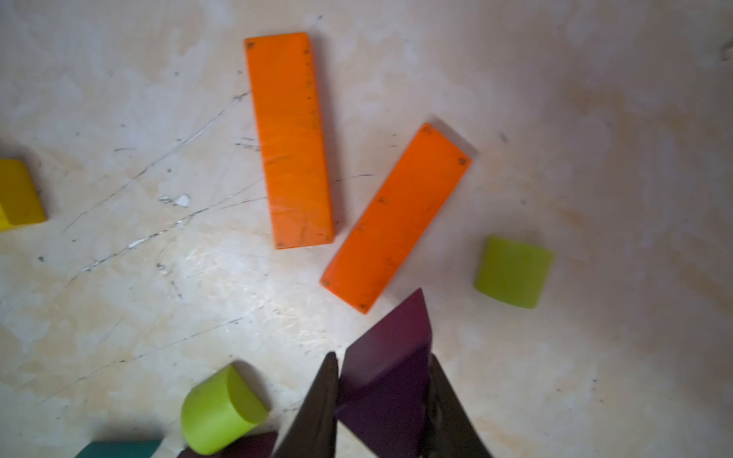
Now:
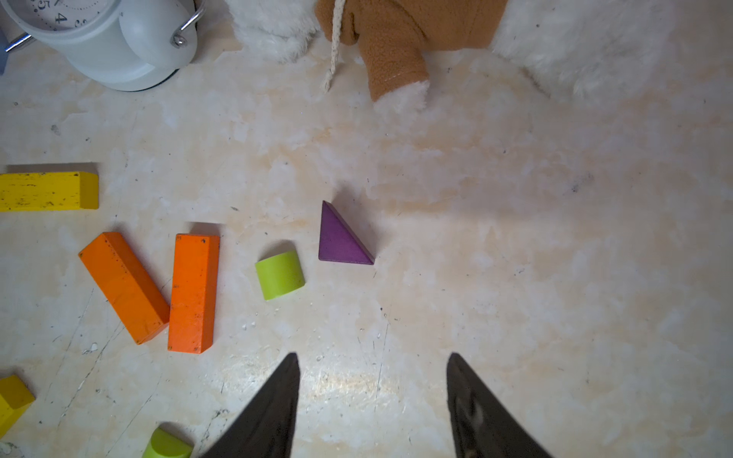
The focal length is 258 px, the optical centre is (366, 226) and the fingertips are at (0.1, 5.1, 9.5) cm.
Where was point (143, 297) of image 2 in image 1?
[322, 184]
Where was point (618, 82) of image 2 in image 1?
out of view
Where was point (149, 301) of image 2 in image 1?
[327, 195]
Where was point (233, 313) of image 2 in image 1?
[418, 277]
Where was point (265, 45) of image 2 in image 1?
out of view
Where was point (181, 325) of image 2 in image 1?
[359, 262]
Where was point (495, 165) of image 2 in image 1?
out of view
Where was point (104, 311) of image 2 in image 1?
[225, 157]
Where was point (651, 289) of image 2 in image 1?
out of view
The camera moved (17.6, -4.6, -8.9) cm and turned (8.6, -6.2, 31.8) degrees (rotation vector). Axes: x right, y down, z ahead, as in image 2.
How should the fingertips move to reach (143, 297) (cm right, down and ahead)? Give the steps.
Match in image 1: (322, 184)
Lens distortion: small
Corrected for the turn = (322, 184) rotated by (-8.6, 6.2, -31.8) degrees = (344, 243)
Disparity in x = 344 - 143 = 201 px
Pixels from centre = 344 - 366 = -22 px
Depth = (focal length * move right - pixels from centre * move ahead) / disparity = (258 * 17.6 - (-22) * (-8.9)) / 201 = (4540.8 - 195.8) / 201 = 4345 / 201 = 21.6 cm
Right of the camera ≈ -18.8 cm
Down from the camera ≈ 5.6 cm
Offset = (right, down, depth) - fingertips = (-18.8, 5.6, 21.6) - (0.1, 5.1, 9.5) = (-18.9, 0.5, 12.1) cm
If I closed now, would that point be between the fingertips? no
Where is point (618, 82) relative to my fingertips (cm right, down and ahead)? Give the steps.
Match in image 1: out of view, so can't triangulate
Depth by eye ≈ 17.6 cm
Right of the camera ≈ 17.3 cm
Down from the camera ≈ -9.2 cm
Offset = (right, down, depth) - fingertips = (17.3, -9.2, 17.6) - (0.1, 5.1, 9.5) = (17.2, -14.3, 8.1) cm
If I closed now, would that point be between the fingertips? no
